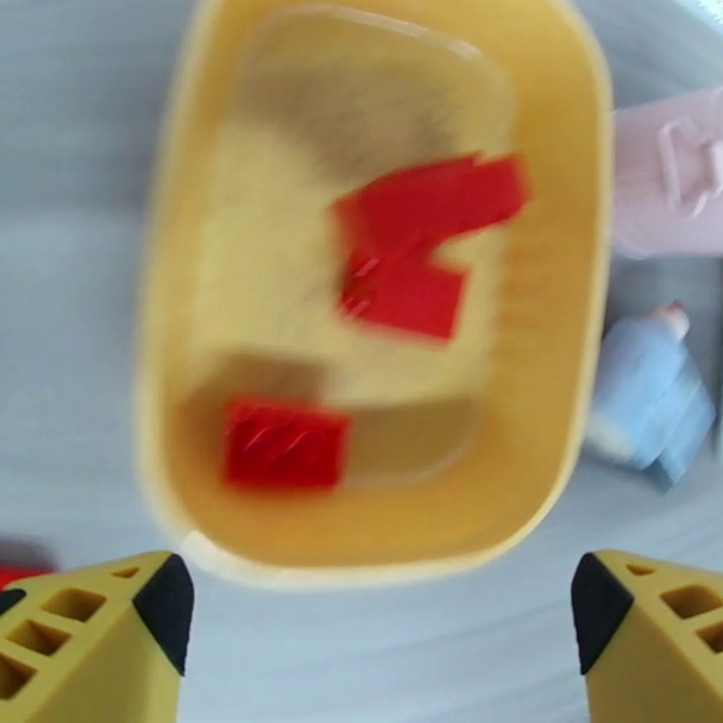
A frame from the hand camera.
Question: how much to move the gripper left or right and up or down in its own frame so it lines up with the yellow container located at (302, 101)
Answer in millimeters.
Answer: 29 mm left, then 91 mm up

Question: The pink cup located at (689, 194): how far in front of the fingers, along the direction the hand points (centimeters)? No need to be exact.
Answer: 14 cm

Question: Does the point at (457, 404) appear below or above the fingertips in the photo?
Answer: above

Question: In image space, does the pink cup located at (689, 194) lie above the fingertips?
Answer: yes

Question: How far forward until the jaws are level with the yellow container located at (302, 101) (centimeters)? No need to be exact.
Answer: 16 cm

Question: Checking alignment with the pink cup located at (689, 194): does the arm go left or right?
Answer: right

